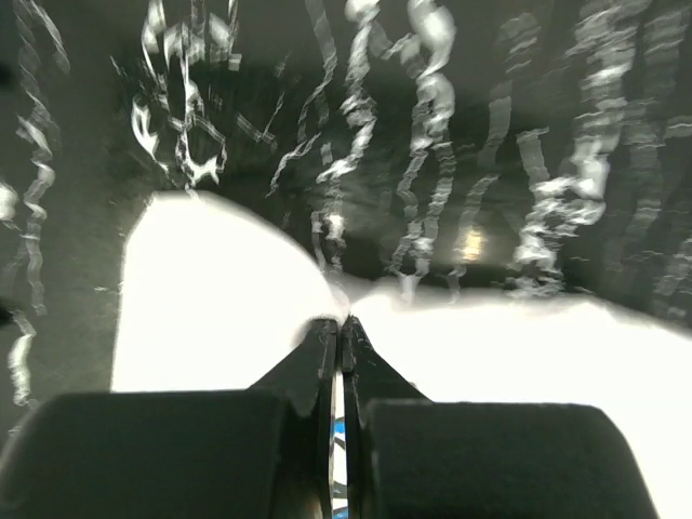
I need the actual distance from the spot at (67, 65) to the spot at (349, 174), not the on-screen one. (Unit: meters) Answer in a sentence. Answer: In the real scene, the spot at (67, 65) and the spot at (349, 174) are separated by 0.166 meters, point to point.
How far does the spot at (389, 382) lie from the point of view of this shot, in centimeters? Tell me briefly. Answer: The depth of the spot at (389, 382) is 8.4 centimeters.
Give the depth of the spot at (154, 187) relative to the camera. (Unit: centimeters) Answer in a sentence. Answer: Relative to the camera, the spot at (154, 187) sits at a depth of 24.9 centimeters.
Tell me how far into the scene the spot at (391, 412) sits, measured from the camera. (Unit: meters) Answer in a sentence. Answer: In this image, the depth of the spot at (391, 412) is roughly 0.033 meters.
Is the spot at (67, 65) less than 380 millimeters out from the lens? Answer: yes
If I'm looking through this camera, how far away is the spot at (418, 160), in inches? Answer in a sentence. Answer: The distance from the camera to the spot at (418, 160) is 11.1 inches.
